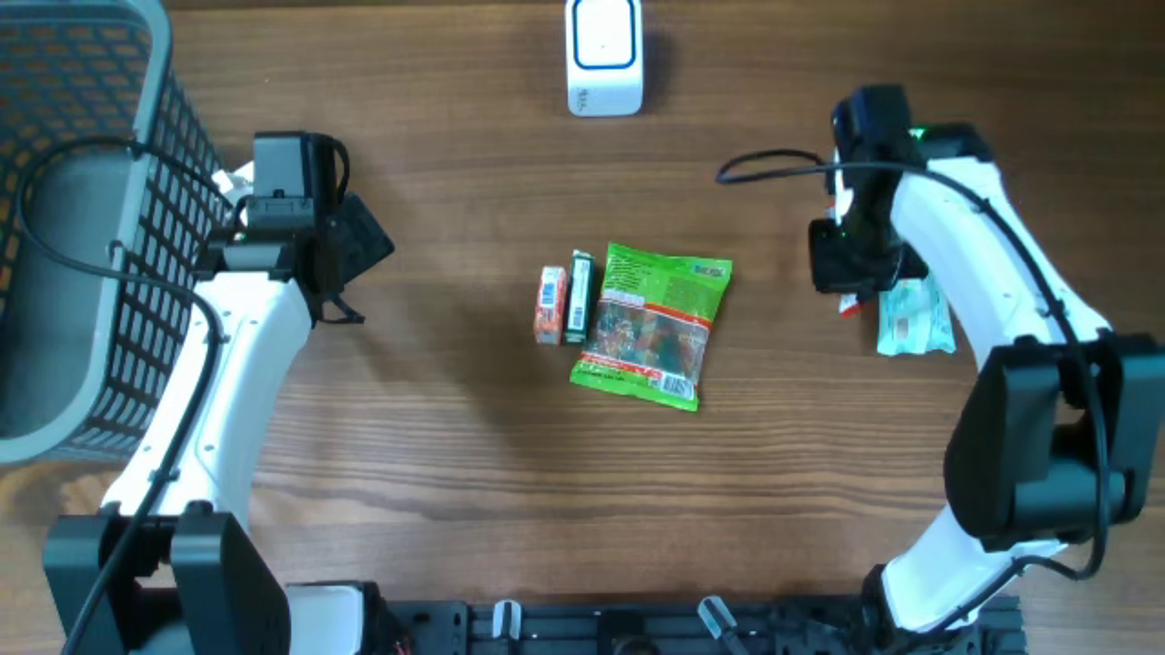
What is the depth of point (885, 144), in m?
0.607
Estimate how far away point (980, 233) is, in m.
0.529
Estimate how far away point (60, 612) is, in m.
0.416
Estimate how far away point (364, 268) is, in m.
0.751
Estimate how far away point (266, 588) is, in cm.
45.6
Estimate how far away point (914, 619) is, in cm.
64.6
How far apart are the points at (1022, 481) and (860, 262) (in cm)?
32.0
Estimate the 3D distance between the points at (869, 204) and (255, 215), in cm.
46.6
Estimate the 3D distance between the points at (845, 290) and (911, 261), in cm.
6.3
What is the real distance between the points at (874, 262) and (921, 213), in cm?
16.8
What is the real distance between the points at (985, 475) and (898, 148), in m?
0.247
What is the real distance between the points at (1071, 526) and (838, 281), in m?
0.334
